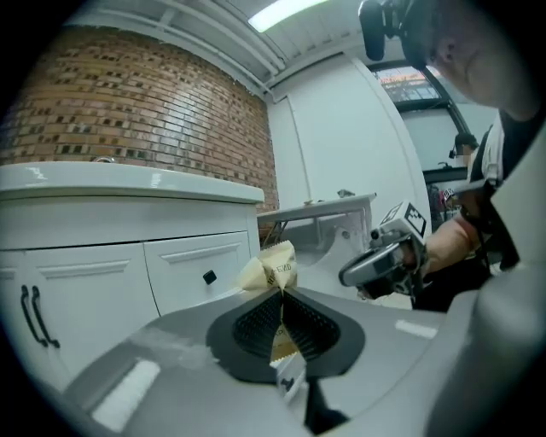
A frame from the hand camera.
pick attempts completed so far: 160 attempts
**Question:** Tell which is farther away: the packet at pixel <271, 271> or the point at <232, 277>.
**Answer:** The point at <232, 277> is more distant.

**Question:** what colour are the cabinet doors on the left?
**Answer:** white

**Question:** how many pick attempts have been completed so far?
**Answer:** 160 pick attempts have been completed so far.

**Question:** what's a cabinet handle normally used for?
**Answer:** pulling the door open

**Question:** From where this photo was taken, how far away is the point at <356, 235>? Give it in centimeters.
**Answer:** Roughly 68 centimetres from the viewpoint.

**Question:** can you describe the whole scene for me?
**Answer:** it's a wide fisheye view of a room with a brick wall, a counter with cupboards below it, and a bright ceiling light. black gripper fingers at the bottom are holding a crumpled, pale yellowish packet. on the right, a person wearing something on their head is holding a handheld device.

